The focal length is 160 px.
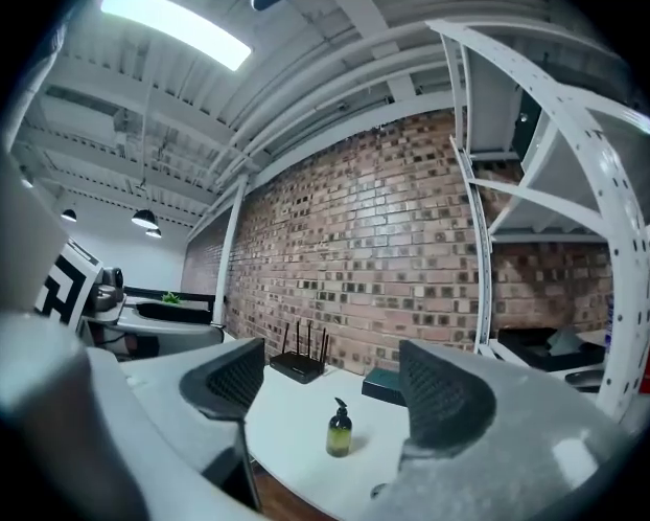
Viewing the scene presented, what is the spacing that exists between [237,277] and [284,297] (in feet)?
2.73

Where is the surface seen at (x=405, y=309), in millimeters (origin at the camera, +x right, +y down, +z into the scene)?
(358, 215, 634)

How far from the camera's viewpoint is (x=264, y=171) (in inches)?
69.39

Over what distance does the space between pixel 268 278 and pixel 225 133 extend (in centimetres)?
183.2

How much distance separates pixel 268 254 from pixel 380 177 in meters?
1.05

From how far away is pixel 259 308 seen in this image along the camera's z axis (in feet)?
4.09

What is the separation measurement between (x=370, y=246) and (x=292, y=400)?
30.26 inches

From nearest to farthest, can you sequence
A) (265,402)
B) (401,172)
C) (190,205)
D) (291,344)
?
1. (265,402)
2. (401,172)
3. (291,344)
4. (190,205)

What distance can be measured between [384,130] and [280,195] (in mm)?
1026

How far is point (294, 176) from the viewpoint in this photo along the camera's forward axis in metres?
1.36

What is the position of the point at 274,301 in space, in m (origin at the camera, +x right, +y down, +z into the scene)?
(-0.385, 0.313, 1.149)

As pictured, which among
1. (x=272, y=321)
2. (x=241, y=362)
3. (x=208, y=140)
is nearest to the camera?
(x=241, y=362)

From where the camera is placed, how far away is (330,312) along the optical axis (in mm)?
852

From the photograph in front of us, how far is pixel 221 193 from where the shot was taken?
278.4 cm

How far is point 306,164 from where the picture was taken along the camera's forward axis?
50.66 inches

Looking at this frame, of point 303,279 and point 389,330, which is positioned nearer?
point 389,330

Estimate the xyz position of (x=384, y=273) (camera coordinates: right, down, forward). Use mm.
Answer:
(283, 63, 727)

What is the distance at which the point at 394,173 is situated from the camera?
0.79 m

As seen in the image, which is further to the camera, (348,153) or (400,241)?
(348,153)

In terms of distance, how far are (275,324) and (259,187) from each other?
1.56m

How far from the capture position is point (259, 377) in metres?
0.08

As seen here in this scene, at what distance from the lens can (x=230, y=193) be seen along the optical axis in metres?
2.07

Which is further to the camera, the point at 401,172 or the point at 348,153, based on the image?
the point at 348,153
